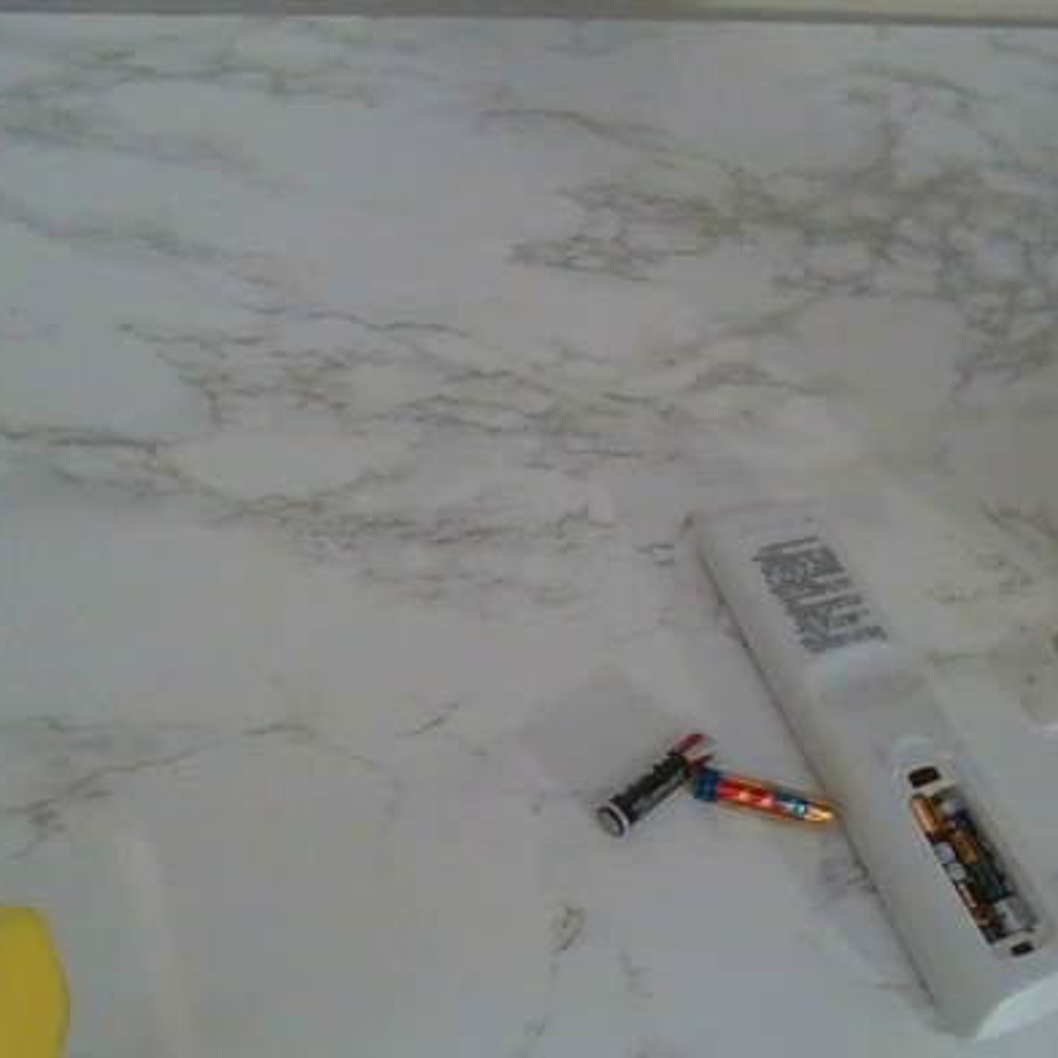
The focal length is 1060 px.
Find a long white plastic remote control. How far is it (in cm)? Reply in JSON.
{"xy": [945, 862], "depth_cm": 30.7}
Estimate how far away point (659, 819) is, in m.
0.314
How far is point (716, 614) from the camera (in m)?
0.360
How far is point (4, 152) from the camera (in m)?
0.389
